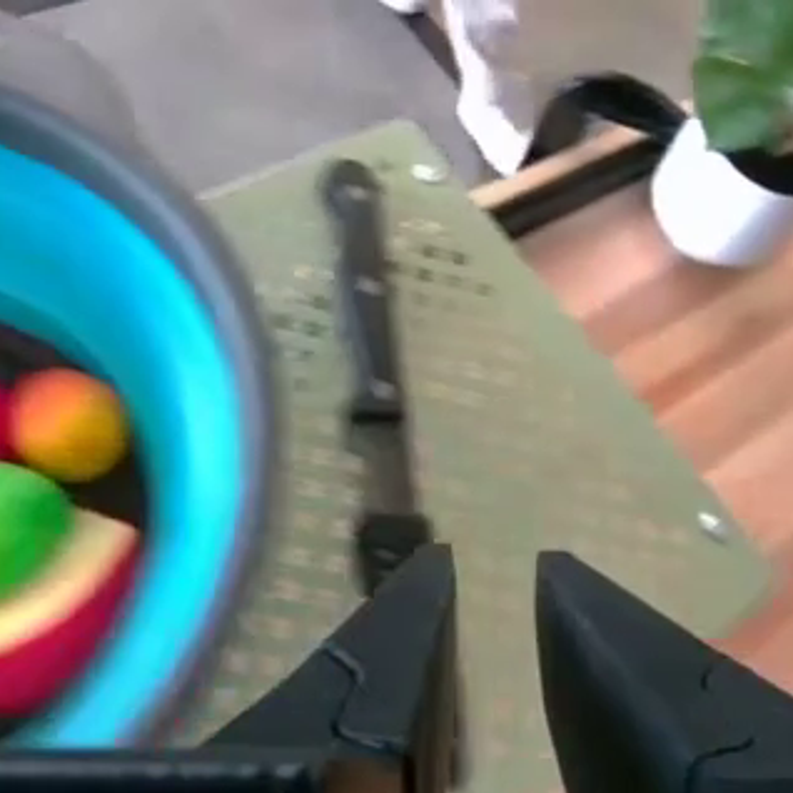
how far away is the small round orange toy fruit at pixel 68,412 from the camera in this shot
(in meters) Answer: About 0.220 meters.
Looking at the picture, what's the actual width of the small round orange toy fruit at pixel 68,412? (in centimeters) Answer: About 3.0 centimeters, judging by the image.
